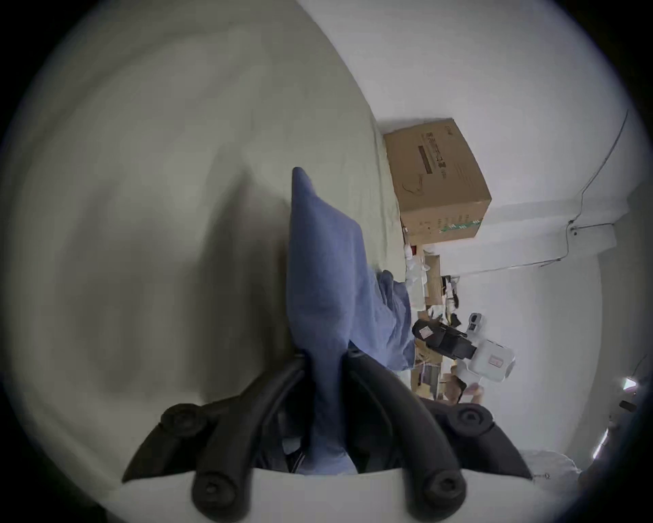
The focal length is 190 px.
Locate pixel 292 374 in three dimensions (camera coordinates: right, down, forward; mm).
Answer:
(-15, 50, 77)

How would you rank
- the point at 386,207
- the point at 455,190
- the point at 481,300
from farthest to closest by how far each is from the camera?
1. the point at 481,300
2. the point at 455,190
3. the point at 386,207

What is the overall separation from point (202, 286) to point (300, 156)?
14.8 cm

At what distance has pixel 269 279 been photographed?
12.1 centimetres

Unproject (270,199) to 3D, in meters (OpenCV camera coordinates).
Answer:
(-0.040, -0.045, 0.128)

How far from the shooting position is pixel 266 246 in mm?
122

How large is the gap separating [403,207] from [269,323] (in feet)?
3.08

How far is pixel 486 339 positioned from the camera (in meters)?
0.26

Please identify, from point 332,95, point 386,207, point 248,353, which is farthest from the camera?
point 386,207

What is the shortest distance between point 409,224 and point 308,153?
0.95 m

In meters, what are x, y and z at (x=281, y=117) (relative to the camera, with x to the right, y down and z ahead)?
(-0.042, -0.134, 0.145)

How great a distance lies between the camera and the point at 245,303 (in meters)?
0.10

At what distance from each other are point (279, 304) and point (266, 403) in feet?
0.25

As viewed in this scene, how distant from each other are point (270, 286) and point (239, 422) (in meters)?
0.09

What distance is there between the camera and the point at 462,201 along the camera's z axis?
2.454ft

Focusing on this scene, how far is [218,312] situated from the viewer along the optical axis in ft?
0.28

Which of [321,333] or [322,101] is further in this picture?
[322,101]

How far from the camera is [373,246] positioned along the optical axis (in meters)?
0.35

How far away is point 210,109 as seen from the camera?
0.08m

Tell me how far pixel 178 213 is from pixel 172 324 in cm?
5.0

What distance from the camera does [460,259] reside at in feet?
7.51

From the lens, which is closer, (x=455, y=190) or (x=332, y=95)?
(x=332, y=95)

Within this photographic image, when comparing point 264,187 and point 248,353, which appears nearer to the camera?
point 248,353
